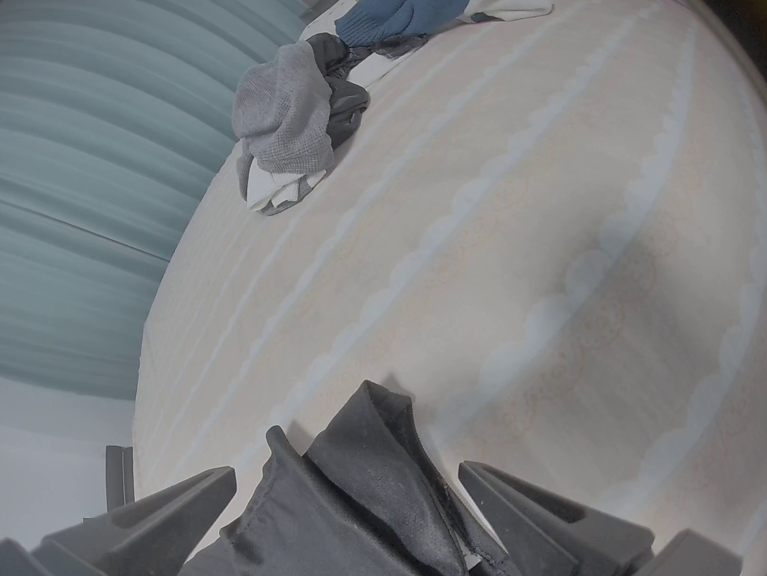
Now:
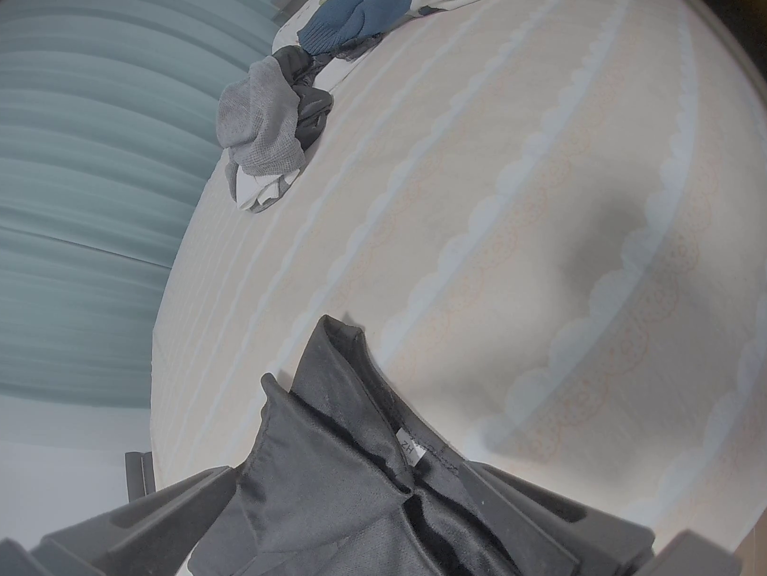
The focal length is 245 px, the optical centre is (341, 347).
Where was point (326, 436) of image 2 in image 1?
[356, 530]
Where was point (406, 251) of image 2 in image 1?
[480, 301]
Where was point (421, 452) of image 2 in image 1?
[476, 560]
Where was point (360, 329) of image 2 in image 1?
[409, 398]
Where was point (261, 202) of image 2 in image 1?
[275, 204]
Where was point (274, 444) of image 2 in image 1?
[279, 508]
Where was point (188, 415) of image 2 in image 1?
[173, 432]
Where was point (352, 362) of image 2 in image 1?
[399, 443]
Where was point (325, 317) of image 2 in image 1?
[367, 382]
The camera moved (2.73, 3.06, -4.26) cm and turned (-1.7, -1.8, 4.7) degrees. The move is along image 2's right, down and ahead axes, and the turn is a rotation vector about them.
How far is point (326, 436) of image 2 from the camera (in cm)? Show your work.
Match in image 1: (356, 530)
Lens distortion: too large to triangulate
Estimated depth ≈ 14.9 cm
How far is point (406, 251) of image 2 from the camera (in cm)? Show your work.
Match in image 1: (480, 301)
Lens distortion: too large to triangulate
Estimated depth ≈ 14.8 cm
